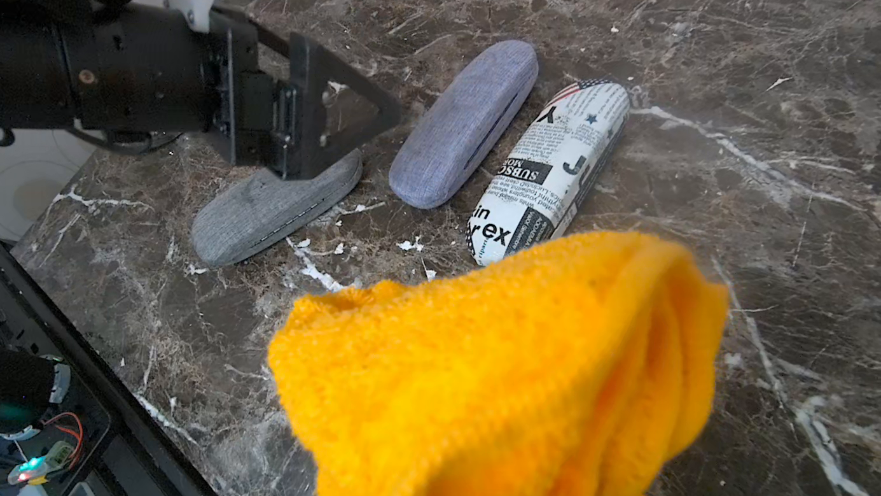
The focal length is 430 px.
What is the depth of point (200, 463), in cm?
32.7
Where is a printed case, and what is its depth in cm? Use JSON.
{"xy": [556, 165], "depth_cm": 28.9}
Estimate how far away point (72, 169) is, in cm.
57.9
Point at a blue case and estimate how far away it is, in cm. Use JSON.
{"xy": [463, 123], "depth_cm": 33.0}
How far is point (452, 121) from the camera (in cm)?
33.5
